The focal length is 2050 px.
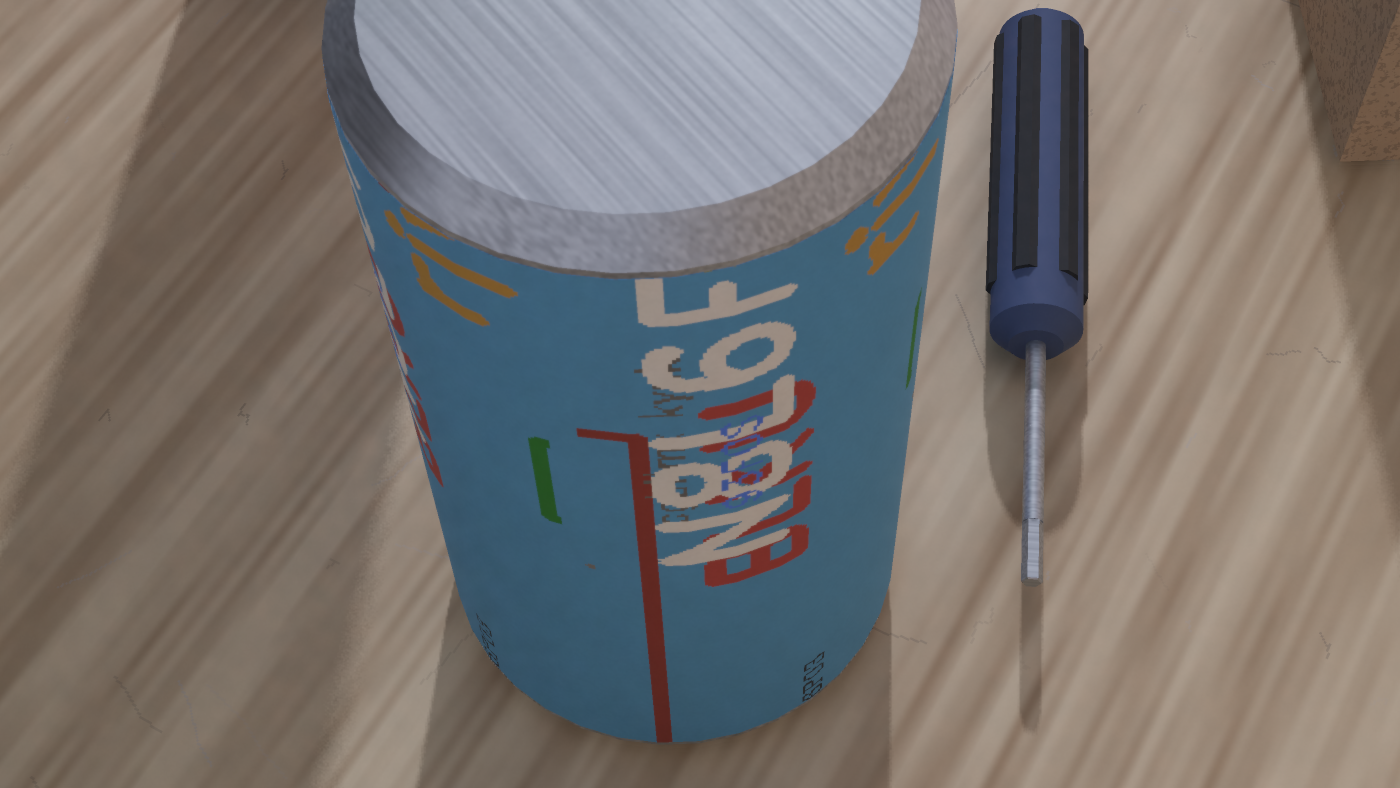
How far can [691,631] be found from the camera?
0.856ft

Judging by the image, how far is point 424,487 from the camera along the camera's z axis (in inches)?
12.59

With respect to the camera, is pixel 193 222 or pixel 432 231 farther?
pixel 193 222

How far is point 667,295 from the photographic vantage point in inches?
7.82

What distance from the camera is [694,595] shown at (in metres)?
0.253

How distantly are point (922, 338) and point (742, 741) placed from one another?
7.6cm

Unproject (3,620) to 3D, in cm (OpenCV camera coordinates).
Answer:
(-10.5, 3.4, 30.9)

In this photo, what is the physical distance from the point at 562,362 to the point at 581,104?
0.027 m

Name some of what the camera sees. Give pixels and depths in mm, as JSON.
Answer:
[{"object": "screwdriver", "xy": [1038, 222], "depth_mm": 326}]

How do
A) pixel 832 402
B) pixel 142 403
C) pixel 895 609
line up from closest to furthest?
pixel 832 402 → pixel 895 609 → pixel 142 403

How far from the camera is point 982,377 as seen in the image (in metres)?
0.329

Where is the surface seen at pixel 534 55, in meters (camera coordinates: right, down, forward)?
(-0.017, -0.034, 0.205)

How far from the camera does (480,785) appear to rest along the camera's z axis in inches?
11.54

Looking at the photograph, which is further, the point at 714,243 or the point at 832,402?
the point at 832,402

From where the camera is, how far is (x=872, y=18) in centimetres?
20.7

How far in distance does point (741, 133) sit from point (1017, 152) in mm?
144

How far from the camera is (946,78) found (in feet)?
0.681

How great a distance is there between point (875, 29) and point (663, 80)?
22 mm
